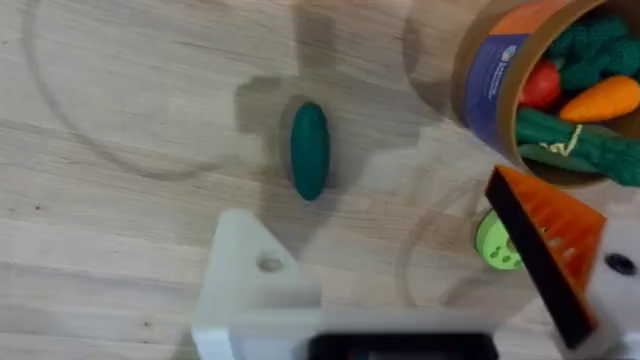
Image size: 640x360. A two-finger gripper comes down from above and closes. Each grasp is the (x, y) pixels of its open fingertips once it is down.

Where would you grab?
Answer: [[277, 151], [338, 152]]

